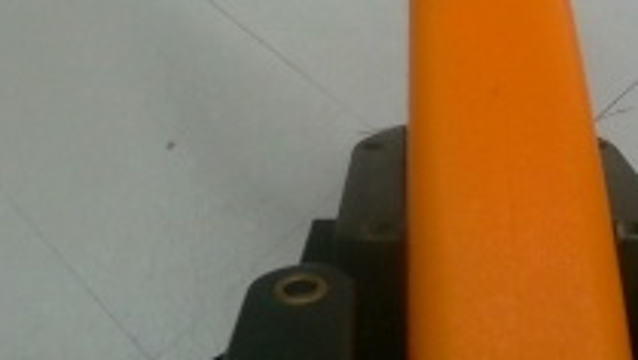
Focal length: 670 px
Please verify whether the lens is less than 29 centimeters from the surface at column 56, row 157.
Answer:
yep
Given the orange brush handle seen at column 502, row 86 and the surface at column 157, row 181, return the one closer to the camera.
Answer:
the orange brush handle seen at column 502, row 86
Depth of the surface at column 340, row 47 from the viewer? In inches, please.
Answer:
approx. 9.1 inches
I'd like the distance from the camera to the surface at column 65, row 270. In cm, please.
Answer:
approx. 20.4 centimeters
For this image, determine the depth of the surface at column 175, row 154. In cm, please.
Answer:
approx. 21.8 centimeters
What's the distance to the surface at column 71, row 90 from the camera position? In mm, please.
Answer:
approx. 235 millimeters
